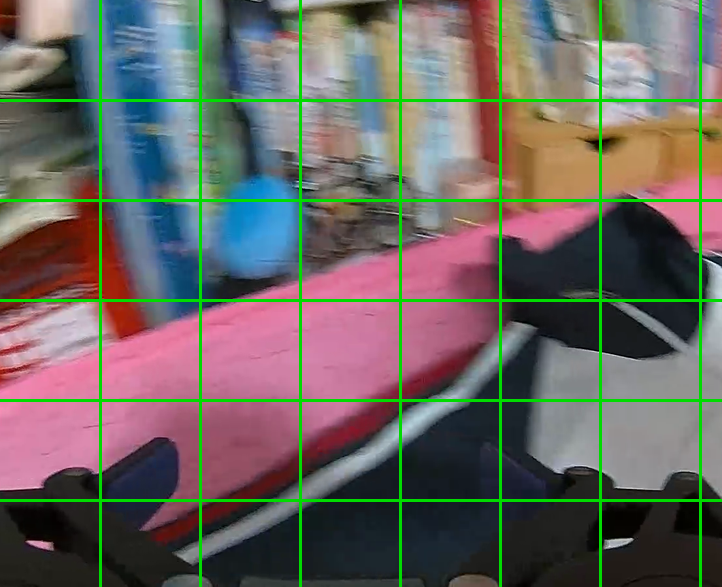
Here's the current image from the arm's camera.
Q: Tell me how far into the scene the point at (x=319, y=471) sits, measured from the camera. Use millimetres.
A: The depth is 214 mm.
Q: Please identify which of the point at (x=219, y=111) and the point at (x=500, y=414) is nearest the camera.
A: the point at (x=500, y=414)
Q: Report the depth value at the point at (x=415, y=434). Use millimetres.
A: 229 mm from the camera.
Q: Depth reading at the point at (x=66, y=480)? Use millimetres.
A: 81 mm, roughly.
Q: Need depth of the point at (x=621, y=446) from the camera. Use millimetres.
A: The depth is 210 mm.
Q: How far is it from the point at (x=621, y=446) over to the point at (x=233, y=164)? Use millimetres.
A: I'd say 316 mm.
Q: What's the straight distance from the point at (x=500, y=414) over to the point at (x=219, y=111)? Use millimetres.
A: It's about 278 mm.
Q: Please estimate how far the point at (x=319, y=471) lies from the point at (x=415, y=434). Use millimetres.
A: Close to 50 mm.
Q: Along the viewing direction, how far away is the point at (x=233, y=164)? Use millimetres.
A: The camera is 351 mm from the point at (x=233, y=164).
